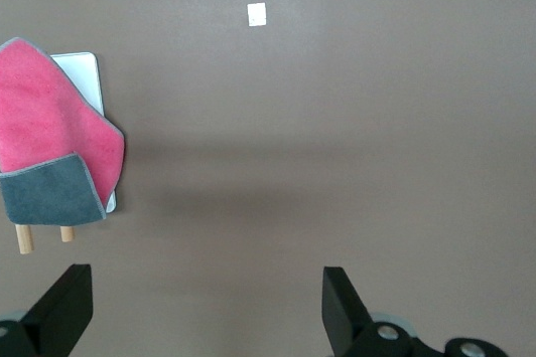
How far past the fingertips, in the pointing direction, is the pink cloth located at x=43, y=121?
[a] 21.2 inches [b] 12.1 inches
[b]
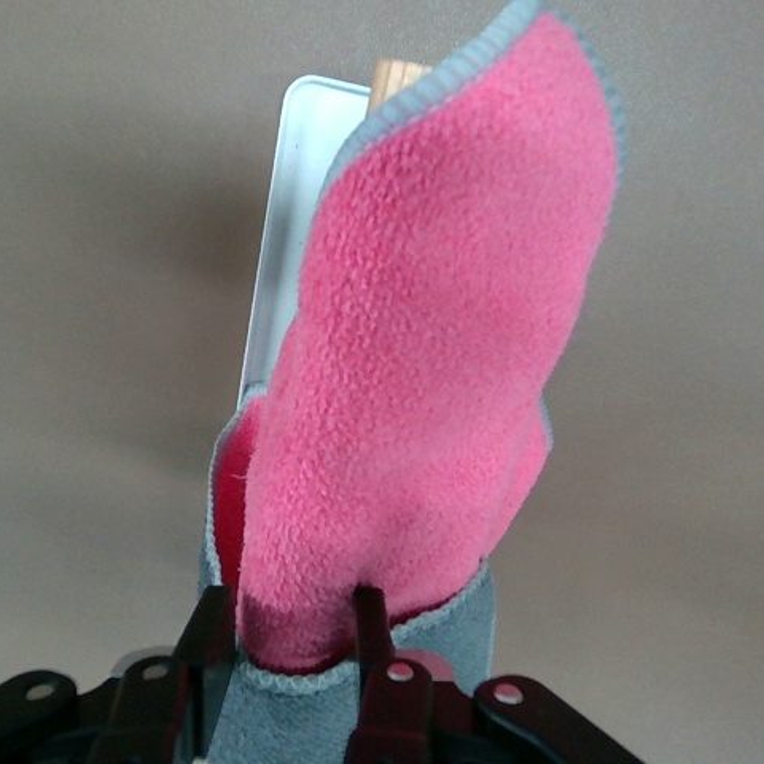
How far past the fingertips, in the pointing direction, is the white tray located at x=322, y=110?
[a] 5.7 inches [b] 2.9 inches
[b]
